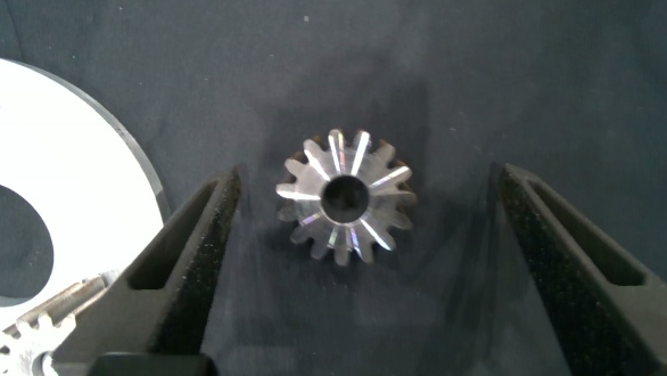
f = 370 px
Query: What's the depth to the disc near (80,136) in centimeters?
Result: 12.9
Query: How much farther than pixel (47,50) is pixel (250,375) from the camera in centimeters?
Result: 2.0
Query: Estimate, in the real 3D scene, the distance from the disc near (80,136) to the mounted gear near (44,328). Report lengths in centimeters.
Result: 6.4
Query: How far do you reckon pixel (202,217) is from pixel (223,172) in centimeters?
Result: 2.4
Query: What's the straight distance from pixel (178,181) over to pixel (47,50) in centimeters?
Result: 6.4
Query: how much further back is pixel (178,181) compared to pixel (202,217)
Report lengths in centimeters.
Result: 3.9
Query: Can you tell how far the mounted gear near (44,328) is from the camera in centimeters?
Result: 11.5
